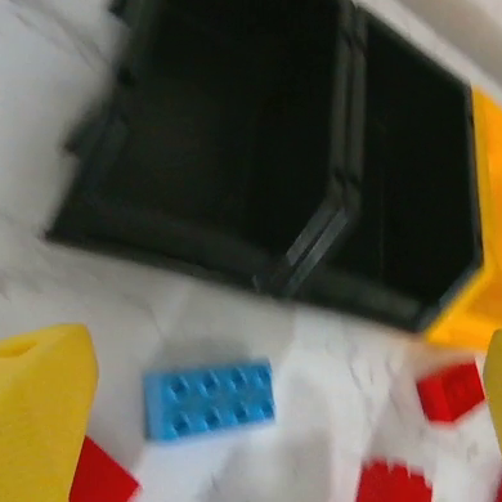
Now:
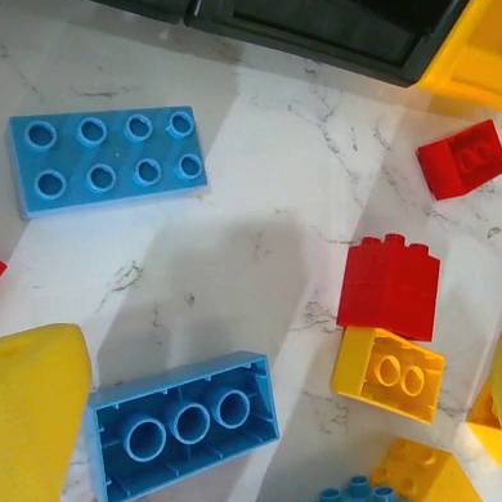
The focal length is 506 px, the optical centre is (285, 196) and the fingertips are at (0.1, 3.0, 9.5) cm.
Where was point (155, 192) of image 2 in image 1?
[241, 426]
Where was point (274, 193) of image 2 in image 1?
[314, 419]
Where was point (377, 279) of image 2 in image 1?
[386, 501]
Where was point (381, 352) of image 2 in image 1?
out of view
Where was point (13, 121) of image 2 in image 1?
[162, 378]
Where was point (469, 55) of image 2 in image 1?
[460, 318]
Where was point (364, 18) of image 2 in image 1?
[390, 295]
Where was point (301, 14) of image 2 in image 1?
[348, 292]
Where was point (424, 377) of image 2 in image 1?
out of view
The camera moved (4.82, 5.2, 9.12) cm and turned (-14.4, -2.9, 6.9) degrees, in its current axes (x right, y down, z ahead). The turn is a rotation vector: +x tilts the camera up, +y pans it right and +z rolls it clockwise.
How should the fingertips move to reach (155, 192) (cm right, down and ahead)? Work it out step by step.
Same point in image 1: (241, 426)
Lens distortion: small
With the camera's turn undone = (241, 426) rotated by (14.4, 2.9, -6.9) degrees = (288, 287)
Parallax in x = 288 − 155 = 133 px
Pixels from centre = 288 − 285 = 3 px
Depth = (focal length × move right − pixels from centre × move ahead) ÷ parallax = (506 × 4.82 − 3 × 9.12) ÷ 133 = (2438.92 − 27.36) ÷ 133 = 2411.56 ÷ 133 = 18.1 cm
Right of the camera = (x − centre x) × depth ÷ focal length = (155 − 285) × 18.1 ÷ 506 = -4.7 cm
Down from the camera = (y − centre y) × depth ÷ focal length = (192 − 196) × 18.1 ÷ 506 = -0.1 cm
From the fingertips = (right, down, depth) − fingertips = (-4.7, -0.1, 18.1) − (0.1, 3.0, 9.5) = (-4.8, -3.1, 8.6) cm
Between the fingers? no
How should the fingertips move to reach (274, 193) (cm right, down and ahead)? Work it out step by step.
Same point in image 1: (314, 419)
Lens distortion: small
With the camera's turn undone = (314, 419) rotated by (14.4, 2.9, -6.9) degrees = (354, 275)
Parallax in y = 275 − 193 = 82 px
Pixels from centre = 275 − 196 = 79 px
Depth = (focal length × move down − pixels from centre × move ahead) ÷ parallax = (506 × 5.2 − 79 × 9.12) ÷ 82 = (2631.2 − 720.48) ÷ 82 = 1910.72 ÷ 82 = 23.3 cm
Right of the camera = (x − centre x) × depth ÷ focal length = (274 − 285) × 23.3 ÷ 506 = -0.5 cm
Down from the camera = (y − centre y) × depth ÷ focal length = (193 − 196) × 23.3 ÷ 506 = -0.1 cm
From the fingertips = (right, down, depth) − fingertips = (-0.5, -0.1, 23.3) − (0.1, 3.0, 9.5) = (-0.6, -3.1, 13.8) cm
Between the fingers? no
